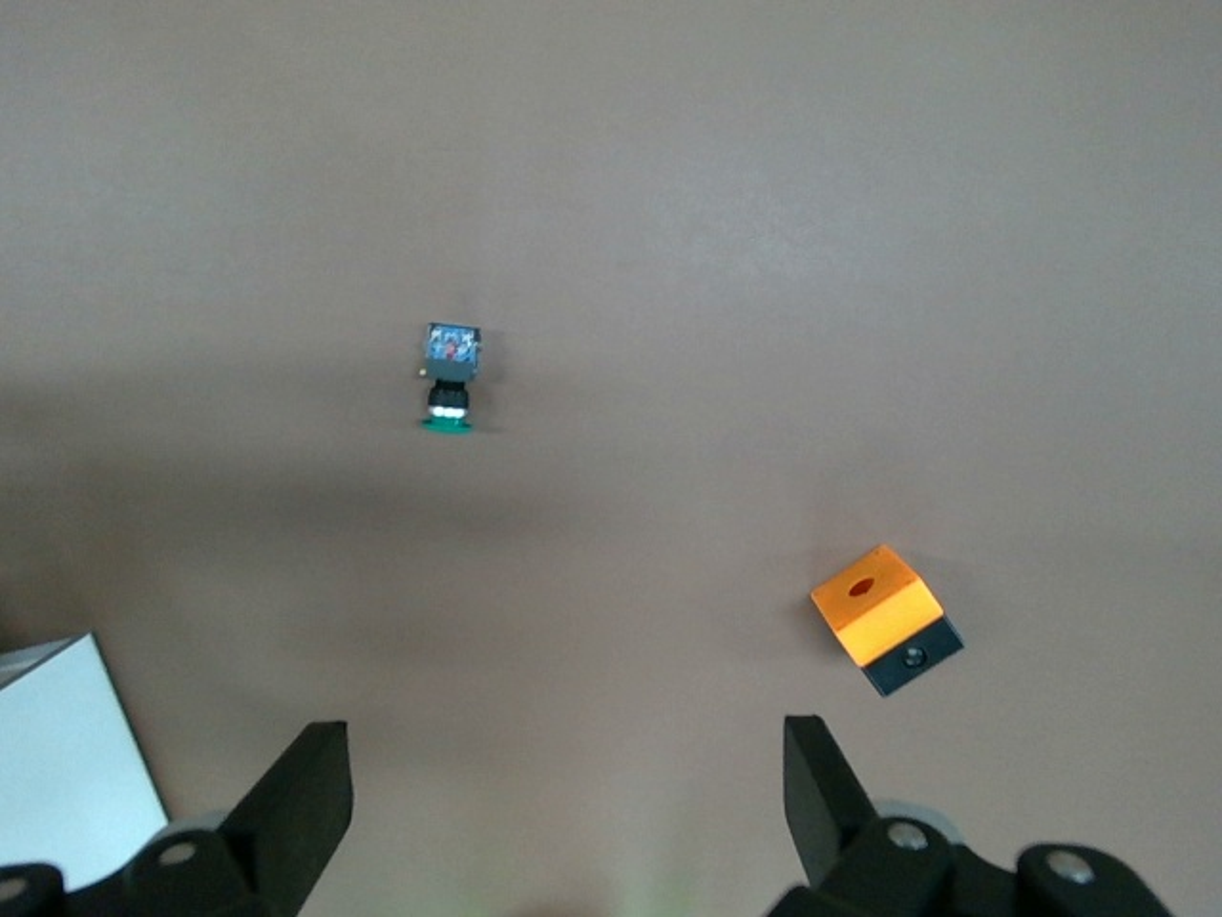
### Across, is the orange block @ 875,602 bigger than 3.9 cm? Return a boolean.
true

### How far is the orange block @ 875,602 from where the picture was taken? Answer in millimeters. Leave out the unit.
526

